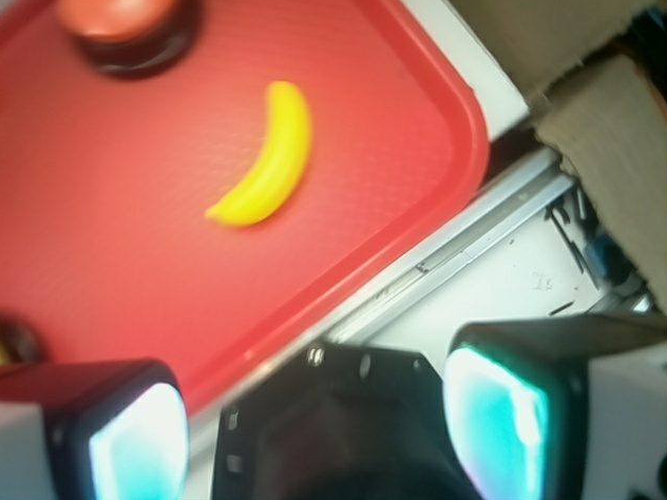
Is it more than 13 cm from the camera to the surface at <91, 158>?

yes

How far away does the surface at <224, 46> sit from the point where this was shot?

21.9 cm

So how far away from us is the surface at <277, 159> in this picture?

20.4 cm

